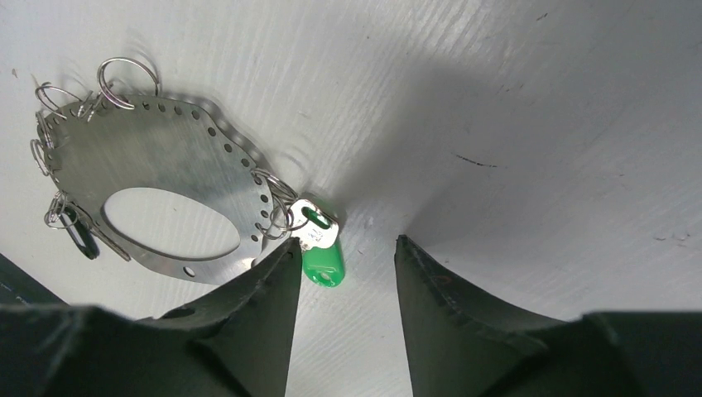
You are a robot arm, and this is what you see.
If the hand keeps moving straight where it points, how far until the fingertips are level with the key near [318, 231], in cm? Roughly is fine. 1
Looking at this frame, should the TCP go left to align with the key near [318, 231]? Yep.
